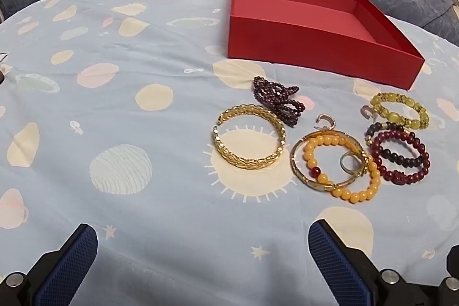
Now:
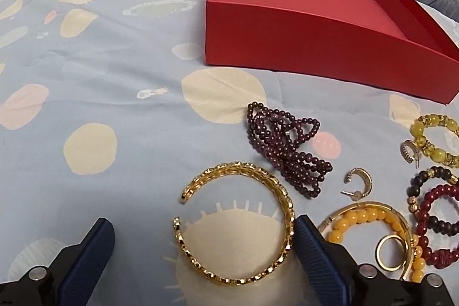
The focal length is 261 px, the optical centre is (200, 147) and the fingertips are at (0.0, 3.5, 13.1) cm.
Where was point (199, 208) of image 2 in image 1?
[225, 128]
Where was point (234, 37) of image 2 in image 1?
[248, 40]
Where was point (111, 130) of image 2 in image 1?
[168, 88]
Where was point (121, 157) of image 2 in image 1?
[175, 101]
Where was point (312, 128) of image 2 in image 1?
[294, 91]
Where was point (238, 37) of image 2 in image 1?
[249, 39]
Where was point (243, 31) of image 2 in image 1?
[253, 36]
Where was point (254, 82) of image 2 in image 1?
[258, 68]
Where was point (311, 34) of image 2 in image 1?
[303, 39]
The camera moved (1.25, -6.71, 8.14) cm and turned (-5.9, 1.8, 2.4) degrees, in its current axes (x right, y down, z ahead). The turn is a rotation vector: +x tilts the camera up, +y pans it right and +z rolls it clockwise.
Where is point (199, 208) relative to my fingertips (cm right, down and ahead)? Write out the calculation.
Same point in image 1: (225, 128)
Lens distortion: small
Corrected for the turn = (225, 128) rotated by (5.9, -1.8, -2.4) degrees = (216, 100)
Shift in y = 100 - 208 = -108 px
Pixels from centre = 100 - 147 = -47 px
Depth = (focal length * move down - pixels from centre * move ahead) / shift = (261 * (-6.71) - (-47) * 8.14) / (-108) = (-1751.31 - (-382.58)) / (-108) = -1368.73 / (-108) = 12.7 cm
Right of the camera = (x - centre x) * depth / focal length = (199 - 200) * 12.7 / 261 = 0.0 cm
Down from the camera = (y - centre y) * depth / focal length = (208 - 147) * 12.7 / 261 = 3.0 cm
From the fingertips = (right, down, depth) - fingertips = (0.0, 3.0, 12.7) - (0.0, 3.5, 13.1) = (0.0, -0.5, -0.4) cm
Is that point where the fingertips would close? yes
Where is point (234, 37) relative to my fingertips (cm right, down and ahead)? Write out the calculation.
Same point in image 1: (248, 40)
Lens distortion: too large to triangulate
Depth: about 15.5 cm
Right of the camera: about 2.2 cm
Down from the camera: about -7.0 cm
From the fingertips = (right, down, depth) - fingertips = (2.2, -7.0, 15.5) - (0.0, 3.5, 13.1) = (2.2, -10.5, 2.4) cm
Is that point where the fingertips would close? no
